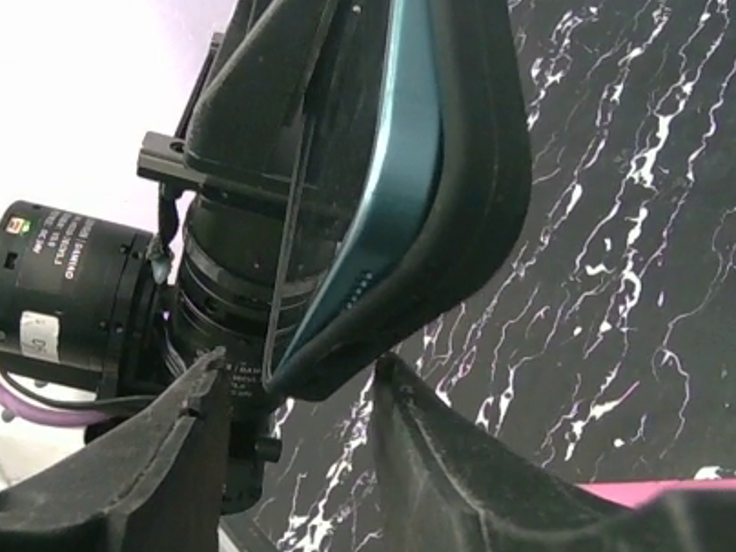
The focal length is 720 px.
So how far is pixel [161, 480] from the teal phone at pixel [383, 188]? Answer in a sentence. The direct distance between pixel [161, 480] and the teal phone at pixel [383, 188] works out to 0.042 metres.
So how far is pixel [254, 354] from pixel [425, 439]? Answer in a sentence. The direct distance between pixel [254, 354] and pixel [425, 439] works out to 0.153 metres.
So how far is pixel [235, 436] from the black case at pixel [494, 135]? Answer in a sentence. The direct distance between pixel [235, 436] and the black case at pixel [494, 135] works out to 0.216 metres.
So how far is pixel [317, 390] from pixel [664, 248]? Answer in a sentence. The direct distance between pixel [317, 390] and pixel [664, 248] works out to 0.406 metres.
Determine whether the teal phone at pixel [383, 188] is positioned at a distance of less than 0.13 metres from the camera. Yes
